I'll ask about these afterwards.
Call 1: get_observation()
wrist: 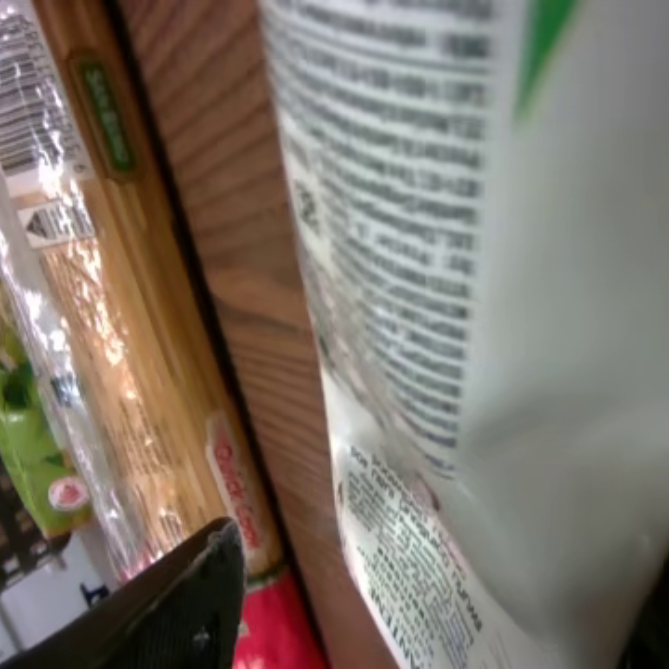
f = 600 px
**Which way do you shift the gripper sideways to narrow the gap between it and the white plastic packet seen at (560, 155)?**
Right.

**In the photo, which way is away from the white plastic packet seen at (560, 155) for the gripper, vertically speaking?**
Down.

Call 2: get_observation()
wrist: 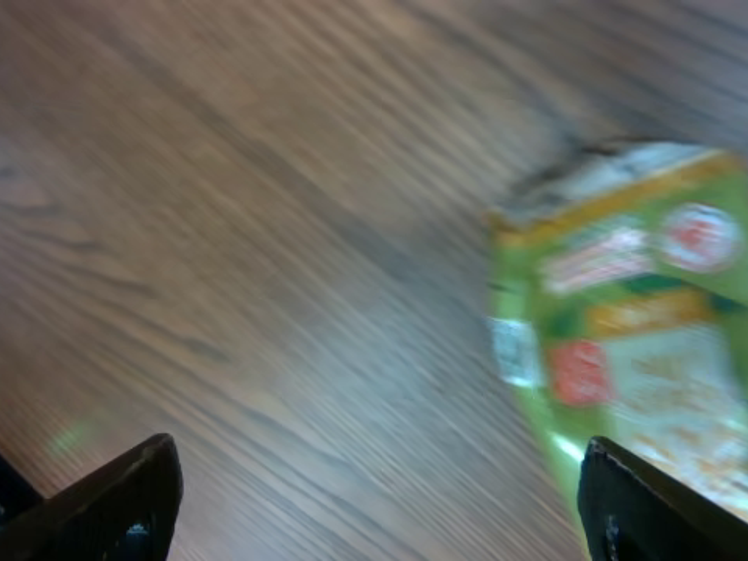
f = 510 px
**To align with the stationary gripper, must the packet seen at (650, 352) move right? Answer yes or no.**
No.

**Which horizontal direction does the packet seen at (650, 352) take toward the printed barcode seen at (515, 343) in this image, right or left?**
Left.

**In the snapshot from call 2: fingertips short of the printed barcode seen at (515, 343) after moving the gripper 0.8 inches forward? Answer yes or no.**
Yes.

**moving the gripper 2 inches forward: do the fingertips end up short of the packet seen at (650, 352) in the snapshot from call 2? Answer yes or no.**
No.

